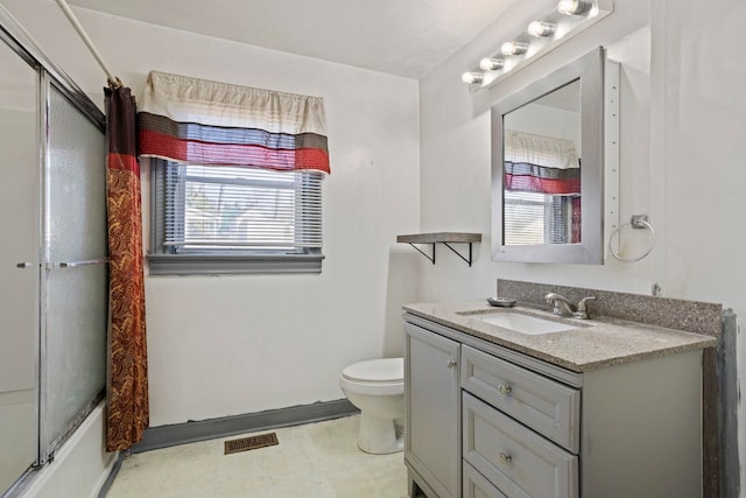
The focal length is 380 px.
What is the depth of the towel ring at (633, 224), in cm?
133.7
